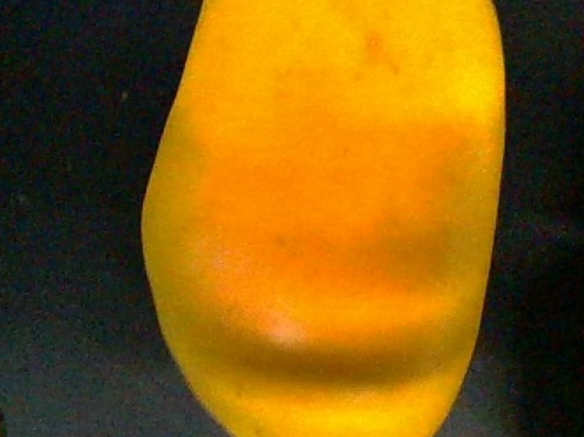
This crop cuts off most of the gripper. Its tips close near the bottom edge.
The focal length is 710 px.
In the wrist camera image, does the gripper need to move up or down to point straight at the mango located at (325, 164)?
up
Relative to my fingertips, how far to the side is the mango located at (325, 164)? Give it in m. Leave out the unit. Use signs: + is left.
-0.006
